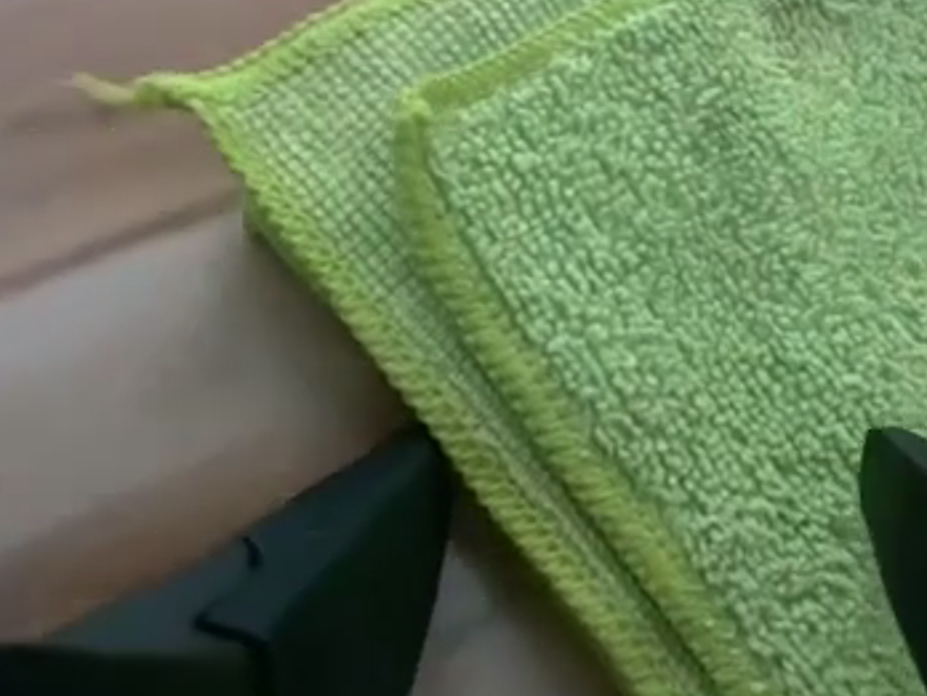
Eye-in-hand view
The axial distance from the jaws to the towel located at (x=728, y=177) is 0.016 meters.
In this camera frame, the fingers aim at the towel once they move up.
